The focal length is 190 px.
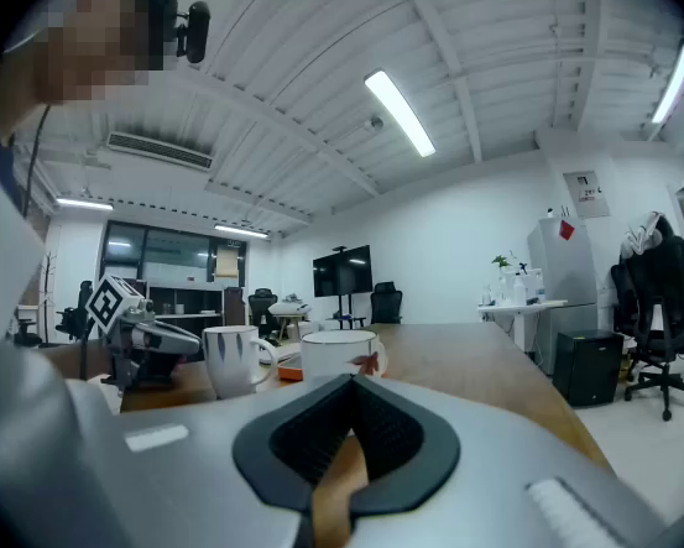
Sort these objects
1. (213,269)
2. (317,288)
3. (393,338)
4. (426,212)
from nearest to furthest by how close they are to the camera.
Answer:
(393,338) → (426,212) → (317,288) → (213,269)

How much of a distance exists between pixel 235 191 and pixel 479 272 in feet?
13.456

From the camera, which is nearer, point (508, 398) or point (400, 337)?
point (508, 398)

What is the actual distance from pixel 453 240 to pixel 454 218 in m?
0.324

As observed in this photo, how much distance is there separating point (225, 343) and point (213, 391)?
0.104 m

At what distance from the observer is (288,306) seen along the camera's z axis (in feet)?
9.200

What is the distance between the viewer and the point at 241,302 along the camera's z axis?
1949 mm

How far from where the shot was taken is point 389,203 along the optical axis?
3.032m

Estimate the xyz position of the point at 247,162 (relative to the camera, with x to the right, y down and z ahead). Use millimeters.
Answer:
(-1424, -1679, 2460)

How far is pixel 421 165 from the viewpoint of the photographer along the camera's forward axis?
2561 millimetres

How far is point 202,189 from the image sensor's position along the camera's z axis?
240.9 centimetres

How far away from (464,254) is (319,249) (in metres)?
2.810

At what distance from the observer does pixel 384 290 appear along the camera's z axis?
272.4cm

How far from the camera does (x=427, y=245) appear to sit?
2.536m

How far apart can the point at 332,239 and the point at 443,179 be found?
231.1cm

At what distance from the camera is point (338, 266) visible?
308.1 centimetres

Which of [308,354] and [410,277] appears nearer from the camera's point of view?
[308,354]

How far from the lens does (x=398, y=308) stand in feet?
8.438

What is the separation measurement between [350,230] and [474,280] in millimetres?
2283

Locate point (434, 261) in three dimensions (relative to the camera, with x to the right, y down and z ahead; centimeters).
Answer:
(130.0, -18.4, 244.2)

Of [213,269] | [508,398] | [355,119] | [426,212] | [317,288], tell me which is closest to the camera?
[508,398]

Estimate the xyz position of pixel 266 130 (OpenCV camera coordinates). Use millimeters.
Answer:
(-949, -1777, 1937)

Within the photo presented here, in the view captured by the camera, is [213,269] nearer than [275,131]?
No
